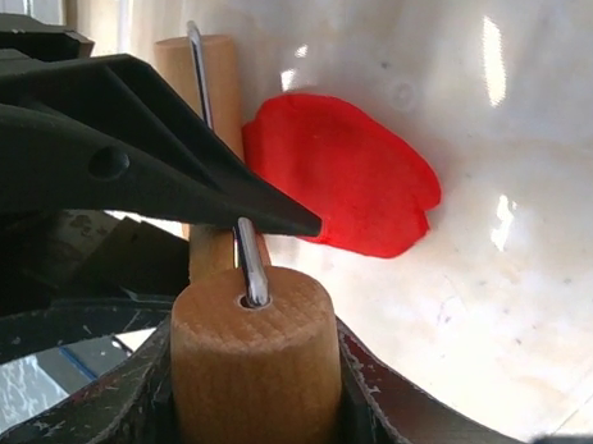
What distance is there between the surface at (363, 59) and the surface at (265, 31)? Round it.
0.04 meters
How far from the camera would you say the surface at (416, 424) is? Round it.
0.08 meters
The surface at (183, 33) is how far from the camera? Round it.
0.24 meters
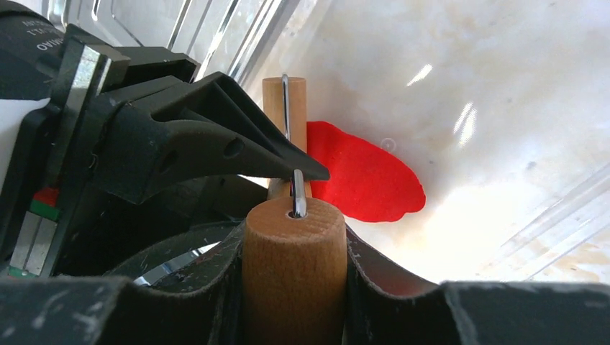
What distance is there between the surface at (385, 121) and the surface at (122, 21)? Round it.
0.29 meters
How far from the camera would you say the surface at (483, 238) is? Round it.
0.23 meters
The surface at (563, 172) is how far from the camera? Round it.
0.19 meters
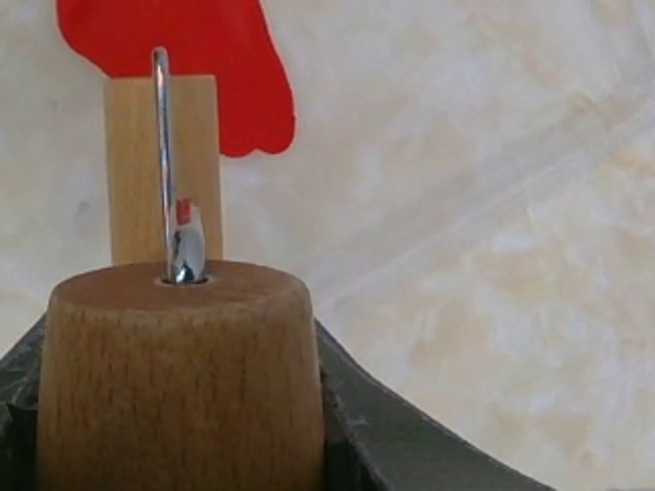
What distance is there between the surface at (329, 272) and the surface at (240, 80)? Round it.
0.10 meters
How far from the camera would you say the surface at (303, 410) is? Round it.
0.10 meters
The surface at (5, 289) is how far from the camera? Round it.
0.35 meters
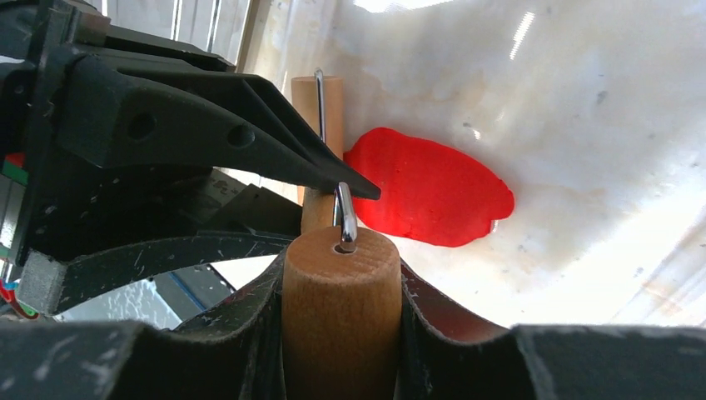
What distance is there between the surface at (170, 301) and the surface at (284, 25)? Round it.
0.37 meters
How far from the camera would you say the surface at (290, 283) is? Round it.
0.09 meters
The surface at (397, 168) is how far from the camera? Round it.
0.22 meters
